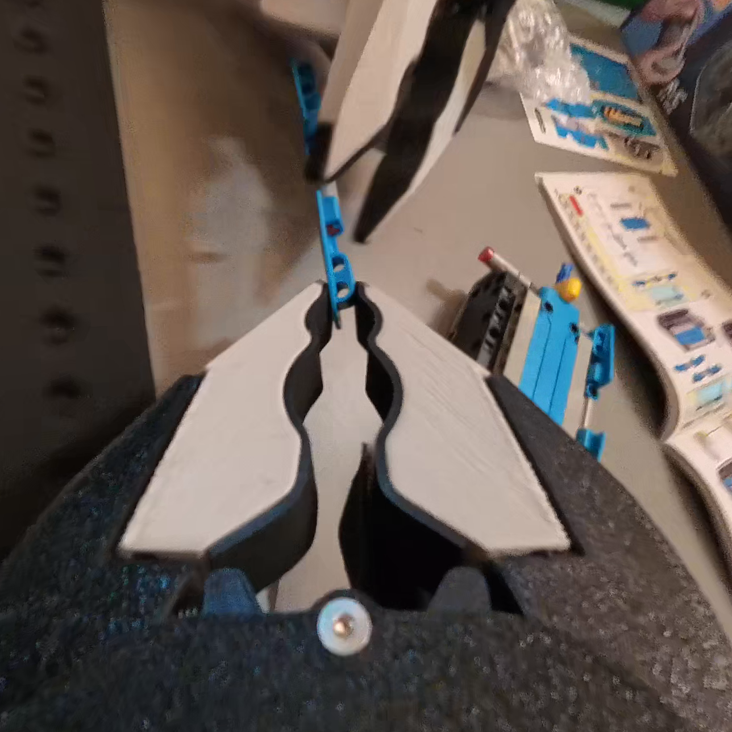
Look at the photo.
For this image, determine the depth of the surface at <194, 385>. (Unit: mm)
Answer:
92
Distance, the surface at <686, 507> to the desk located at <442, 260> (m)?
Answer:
0.191
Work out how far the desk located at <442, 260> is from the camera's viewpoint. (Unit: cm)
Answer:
23.6
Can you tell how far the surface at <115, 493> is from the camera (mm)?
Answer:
71
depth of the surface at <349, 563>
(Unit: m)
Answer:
0.172
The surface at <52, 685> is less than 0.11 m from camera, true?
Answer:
yes
